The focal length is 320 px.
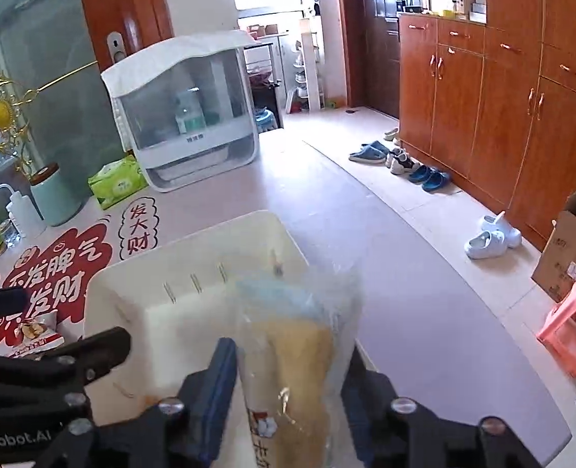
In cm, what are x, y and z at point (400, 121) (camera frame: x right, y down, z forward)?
(79.9, -82.2, 204.8)

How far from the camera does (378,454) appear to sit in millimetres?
60

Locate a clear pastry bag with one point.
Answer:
(299,373)

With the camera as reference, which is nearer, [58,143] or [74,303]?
[74,303]

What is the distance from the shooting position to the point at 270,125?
8.029ft

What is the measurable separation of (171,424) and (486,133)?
72.16 inches

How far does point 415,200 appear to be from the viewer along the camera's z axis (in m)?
1.704

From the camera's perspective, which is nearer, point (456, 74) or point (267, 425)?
point (267, 425)

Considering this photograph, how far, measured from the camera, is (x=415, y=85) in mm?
1754

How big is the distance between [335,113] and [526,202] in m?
2.137

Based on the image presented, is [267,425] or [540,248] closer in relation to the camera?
[267,425]

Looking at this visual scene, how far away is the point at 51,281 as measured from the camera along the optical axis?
45.3cm

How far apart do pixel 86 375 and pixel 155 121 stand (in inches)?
21.30

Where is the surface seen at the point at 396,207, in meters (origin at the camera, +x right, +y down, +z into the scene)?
(0.601, -0.156, 1.669)

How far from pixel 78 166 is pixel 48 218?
0.164m

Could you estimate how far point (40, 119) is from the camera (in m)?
0.554

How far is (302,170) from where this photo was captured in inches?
23.93

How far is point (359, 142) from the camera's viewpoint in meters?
2.374
